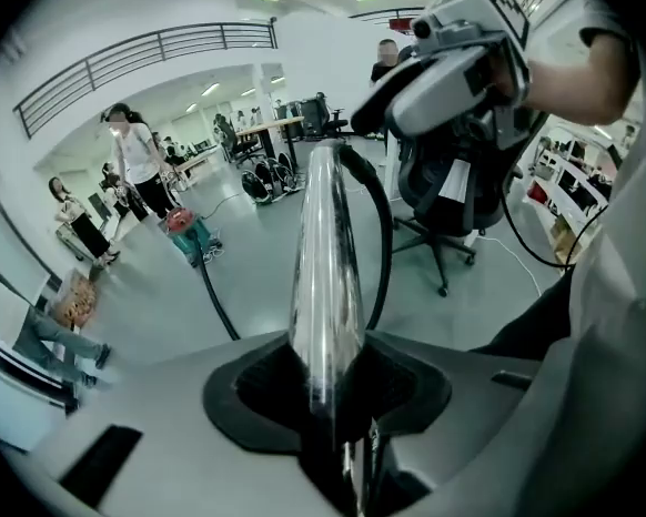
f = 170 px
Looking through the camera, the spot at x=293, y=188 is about 1.91 m away.
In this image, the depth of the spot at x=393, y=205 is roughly 1.47 m.
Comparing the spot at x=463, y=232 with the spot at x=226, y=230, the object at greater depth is the spot at x=226, y=230.
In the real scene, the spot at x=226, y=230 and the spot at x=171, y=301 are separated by 0.87 m, point to point.
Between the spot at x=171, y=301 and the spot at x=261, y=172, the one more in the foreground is the spot at x=171, y=301.
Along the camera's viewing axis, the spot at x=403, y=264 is 1.05 m out.
